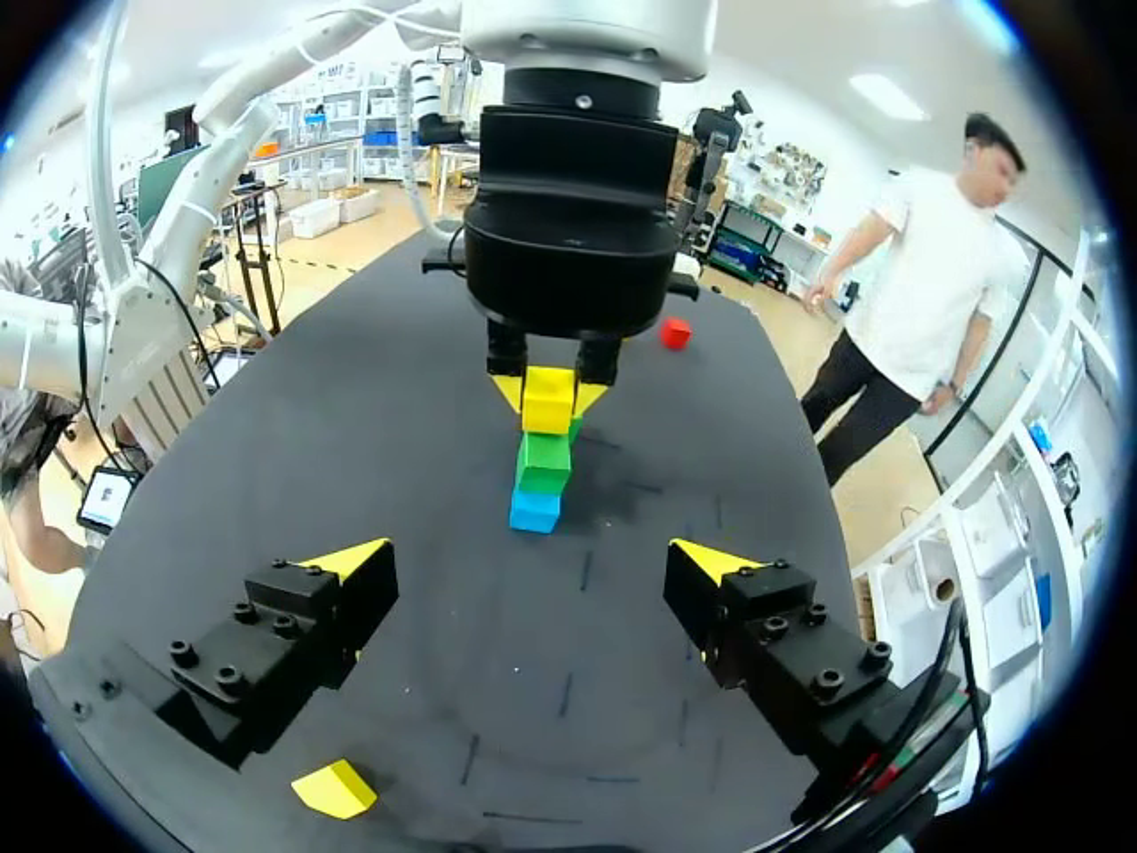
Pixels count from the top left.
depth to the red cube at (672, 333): 18 in
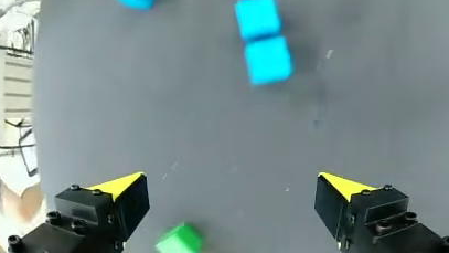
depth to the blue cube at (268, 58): 7 in
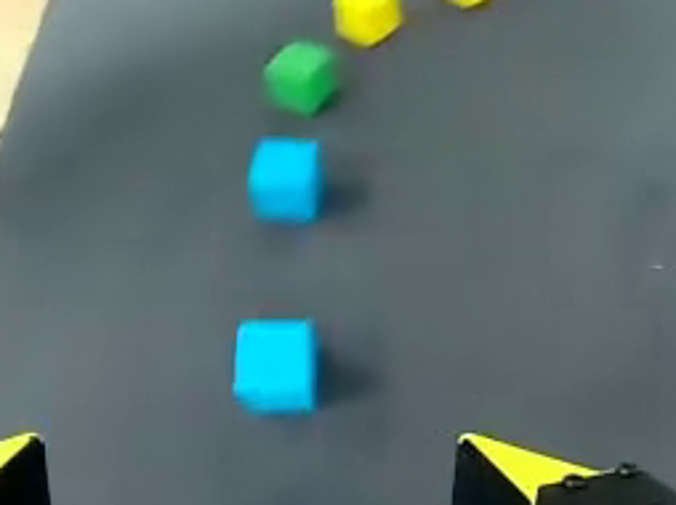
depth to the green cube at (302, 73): 12 in
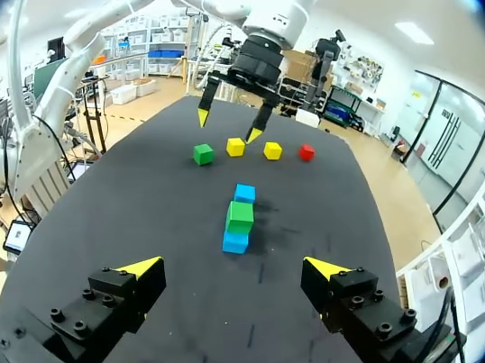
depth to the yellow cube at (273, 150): 17 in
